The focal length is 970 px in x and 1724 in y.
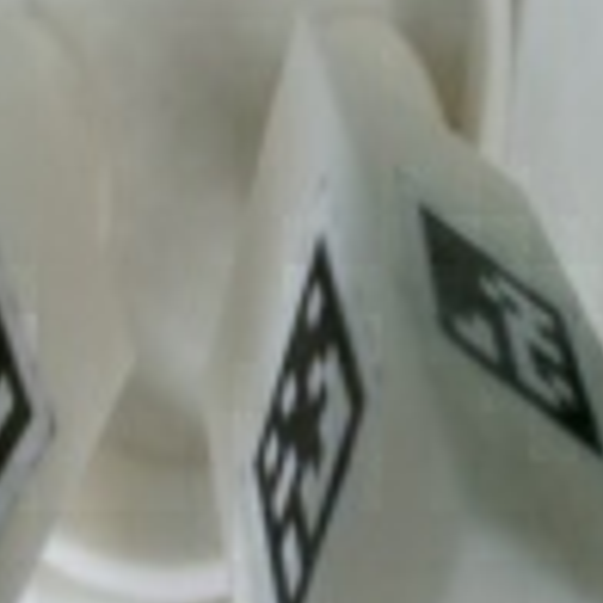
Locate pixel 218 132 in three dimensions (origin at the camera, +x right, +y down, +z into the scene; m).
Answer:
(-0.014, -0.016, 0.166)

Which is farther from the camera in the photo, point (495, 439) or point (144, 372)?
point (144, 372)

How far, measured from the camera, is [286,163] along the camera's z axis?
12.8 cm

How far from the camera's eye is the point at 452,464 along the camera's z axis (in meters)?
0.082

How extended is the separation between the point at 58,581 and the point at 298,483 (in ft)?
0.205

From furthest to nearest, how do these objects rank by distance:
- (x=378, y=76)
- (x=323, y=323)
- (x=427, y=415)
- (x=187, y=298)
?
1. (x=187, y=298)
2. (x=378, y=76)
3. (x=323, y=323)
4. (x=427, y=415)

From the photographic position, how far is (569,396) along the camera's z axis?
103mm

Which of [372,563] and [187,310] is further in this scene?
[187,310]

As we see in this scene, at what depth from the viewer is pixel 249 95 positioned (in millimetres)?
165

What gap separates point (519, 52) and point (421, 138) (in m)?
0.021

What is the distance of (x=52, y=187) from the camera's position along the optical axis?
0.141 meters

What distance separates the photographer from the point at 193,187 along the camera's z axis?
0.551ft

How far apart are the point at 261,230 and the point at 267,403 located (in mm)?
17

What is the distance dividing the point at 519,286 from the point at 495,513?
0.038 meters

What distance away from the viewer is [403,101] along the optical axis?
132 mm

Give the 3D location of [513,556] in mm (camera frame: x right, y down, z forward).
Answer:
(17, 12, 78)

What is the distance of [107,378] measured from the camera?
0.463ft
